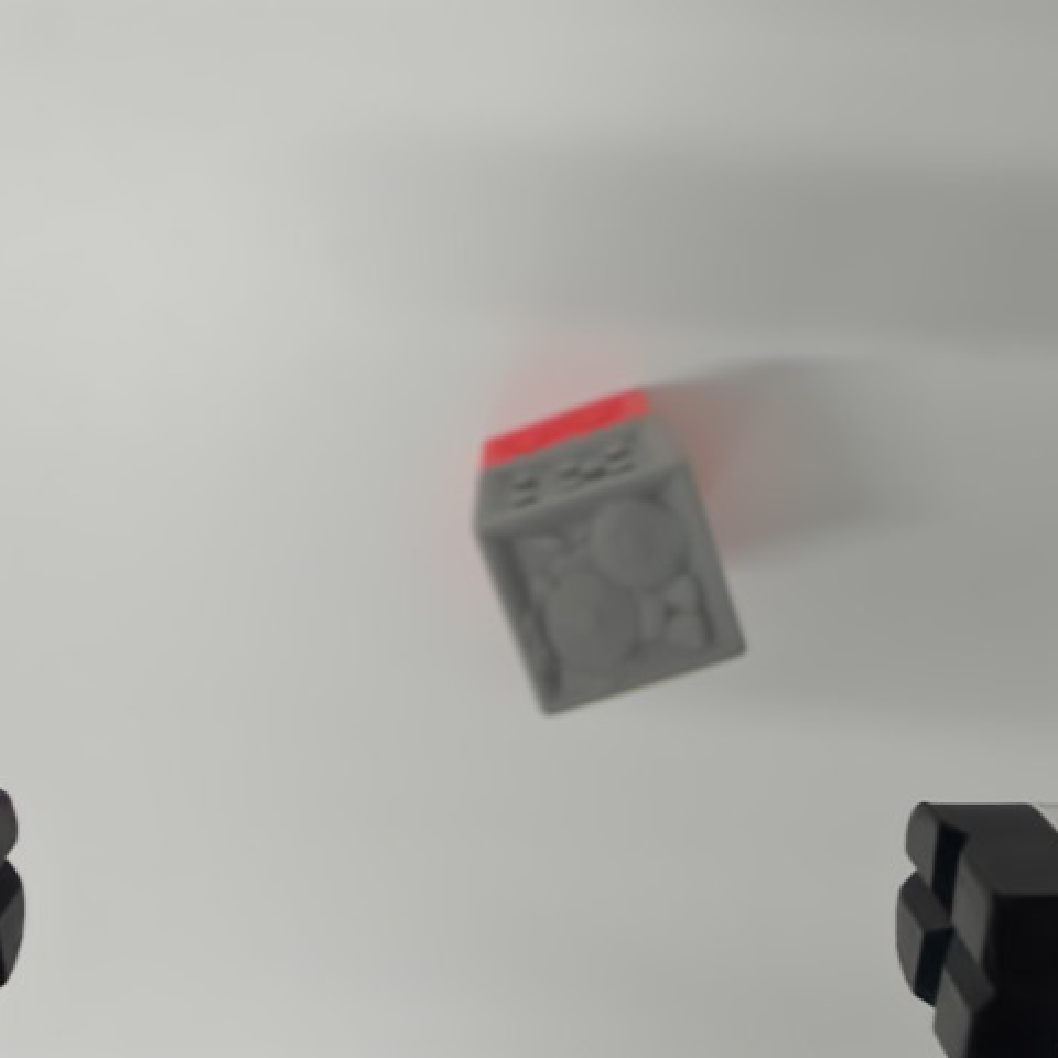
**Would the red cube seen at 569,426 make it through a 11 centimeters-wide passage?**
Yes.

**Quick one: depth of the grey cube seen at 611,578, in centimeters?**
Maybe 27.5 centimeters.

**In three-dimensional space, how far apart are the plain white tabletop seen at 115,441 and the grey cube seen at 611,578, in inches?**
About 7.5 inches, straight-line.

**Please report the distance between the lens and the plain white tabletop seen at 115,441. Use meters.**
0.378 meters.

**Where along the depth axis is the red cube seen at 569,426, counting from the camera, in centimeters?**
About 35.1 centimeters from the camera.

